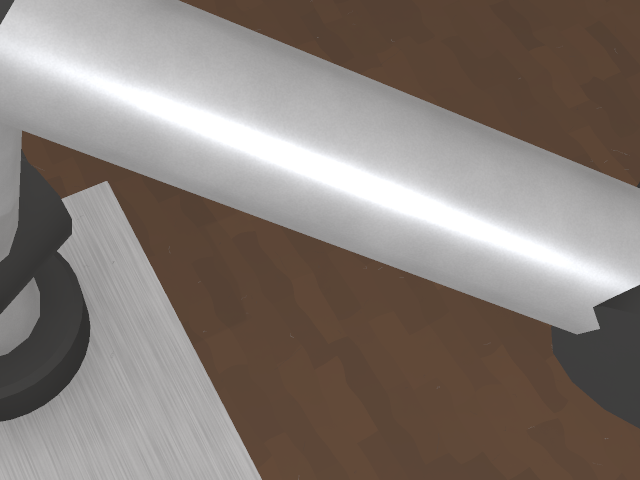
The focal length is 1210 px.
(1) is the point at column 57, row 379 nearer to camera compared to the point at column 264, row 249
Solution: Yes
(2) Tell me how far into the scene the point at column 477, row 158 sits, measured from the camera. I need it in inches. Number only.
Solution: 16.7
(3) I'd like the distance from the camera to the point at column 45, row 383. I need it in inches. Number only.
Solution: 25.3
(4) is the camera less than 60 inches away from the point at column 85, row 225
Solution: Yes
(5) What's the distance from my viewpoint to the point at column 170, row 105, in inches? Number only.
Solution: 15.6
